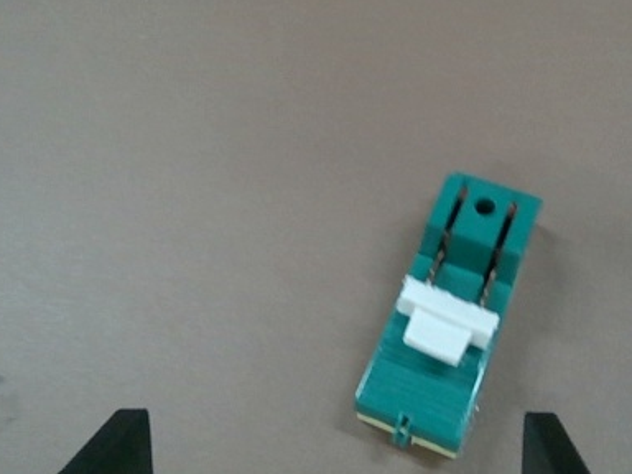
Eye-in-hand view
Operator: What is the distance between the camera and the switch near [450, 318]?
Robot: About 0.239 metres.
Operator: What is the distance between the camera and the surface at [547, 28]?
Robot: About 0.369 metres.
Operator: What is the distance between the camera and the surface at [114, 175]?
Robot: About 0.349 metres.
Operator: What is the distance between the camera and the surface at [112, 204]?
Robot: About 0.339 metres.
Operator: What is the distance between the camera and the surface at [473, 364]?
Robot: About 0.245 metres.
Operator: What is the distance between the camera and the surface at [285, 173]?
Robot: About 0.337 metres.
